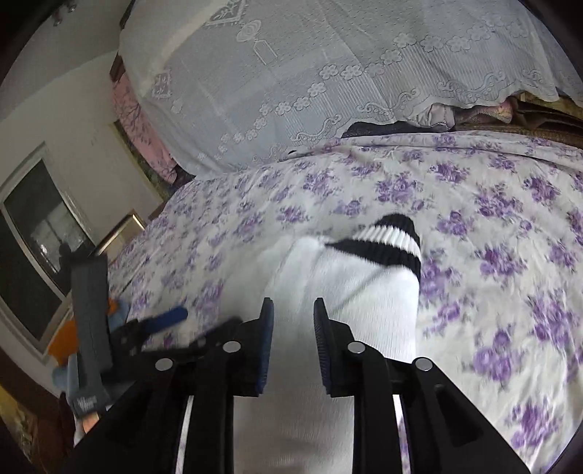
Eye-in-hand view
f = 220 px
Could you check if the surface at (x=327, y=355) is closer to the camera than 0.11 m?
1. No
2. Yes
2

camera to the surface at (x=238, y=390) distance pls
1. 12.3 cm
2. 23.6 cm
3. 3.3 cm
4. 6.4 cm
4

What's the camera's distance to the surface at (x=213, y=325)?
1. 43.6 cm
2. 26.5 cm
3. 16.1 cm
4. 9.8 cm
2

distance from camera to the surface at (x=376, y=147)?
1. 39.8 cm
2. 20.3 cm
1

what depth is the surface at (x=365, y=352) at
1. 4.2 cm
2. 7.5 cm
2

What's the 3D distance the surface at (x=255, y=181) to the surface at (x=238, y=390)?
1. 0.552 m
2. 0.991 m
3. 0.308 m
1

